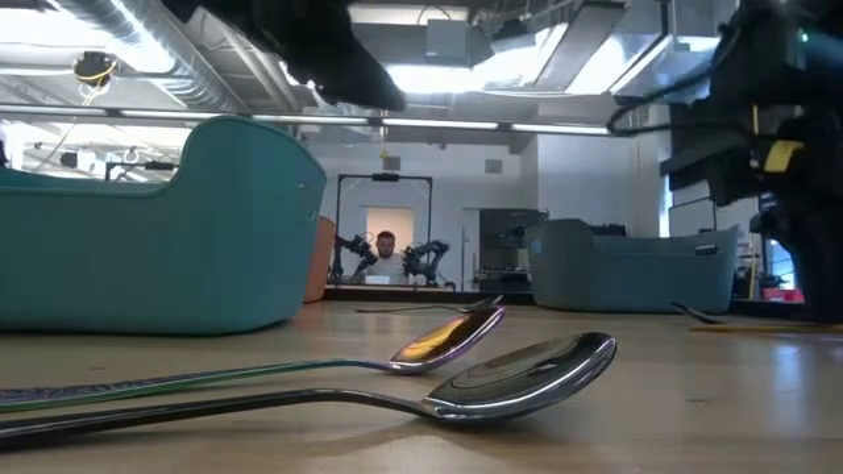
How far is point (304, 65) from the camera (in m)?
0.320
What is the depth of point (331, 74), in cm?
33.5
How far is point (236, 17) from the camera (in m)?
0.344
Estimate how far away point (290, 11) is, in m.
0.278
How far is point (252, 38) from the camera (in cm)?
36.2
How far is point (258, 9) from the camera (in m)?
0.274
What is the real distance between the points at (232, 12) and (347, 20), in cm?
10.1
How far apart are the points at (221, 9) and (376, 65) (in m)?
0.137
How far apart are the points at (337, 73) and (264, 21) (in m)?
0.071
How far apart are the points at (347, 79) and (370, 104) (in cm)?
4.7
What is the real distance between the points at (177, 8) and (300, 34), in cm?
13.3
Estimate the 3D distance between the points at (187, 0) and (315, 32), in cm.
14.1
